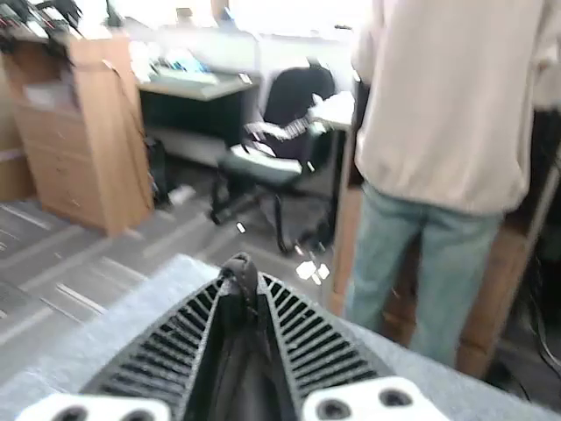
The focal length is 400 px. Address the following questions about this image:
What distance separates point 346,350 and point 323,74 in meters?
2.186

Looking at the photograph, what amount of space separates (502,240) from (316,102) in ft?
4.338

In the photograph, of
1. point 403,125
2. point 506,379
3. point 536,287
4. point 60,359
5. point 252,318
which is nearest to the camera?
point 252,318

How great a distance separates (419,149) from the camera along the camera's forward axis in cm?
90.8

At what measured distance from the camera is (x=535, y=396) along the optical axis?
1.368 meters

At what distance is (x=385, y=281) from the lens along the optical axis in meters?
1.153

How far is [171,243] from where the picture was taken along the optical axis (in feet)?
6.953

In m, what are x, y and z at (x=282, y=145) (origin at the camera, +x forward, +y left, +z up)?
(2.152, -0.061, 0.334)

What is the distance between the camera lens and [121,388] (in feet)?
0.257

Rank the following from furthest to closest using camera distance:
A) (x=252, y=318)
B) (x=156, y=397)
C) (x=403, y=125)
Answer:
(x=403, y=125) → (x=252, y=318) → (x=156, y=397)

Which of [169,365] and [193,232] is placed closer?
[169,365]

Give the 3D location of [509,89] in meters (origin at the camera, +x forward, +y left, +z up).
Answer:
(0.785, -0.466, 0.229)

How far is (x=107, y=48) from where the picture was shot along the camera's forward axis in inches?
72.36

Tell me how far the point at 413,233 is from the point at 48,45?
5.915 ft

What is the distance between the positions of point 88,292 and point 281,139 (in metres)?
1.193

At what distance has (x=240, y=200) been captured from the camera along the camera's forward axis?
251.1 centimetres

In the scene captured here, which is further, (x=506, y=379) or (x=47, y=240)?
(x=47, y=240)

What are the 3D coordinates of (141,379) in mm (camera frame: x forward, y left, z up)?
(81, 26, -35)

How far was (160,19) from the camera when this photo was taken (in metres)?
2.622

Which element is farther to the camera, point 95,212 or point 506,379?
point 95,212

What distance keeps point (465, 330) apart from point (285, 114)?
145.2 cm

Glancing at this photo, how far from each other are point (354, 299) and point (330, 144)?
1.034 metres

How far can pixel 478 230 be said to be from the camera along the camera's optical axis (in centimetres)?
94.6
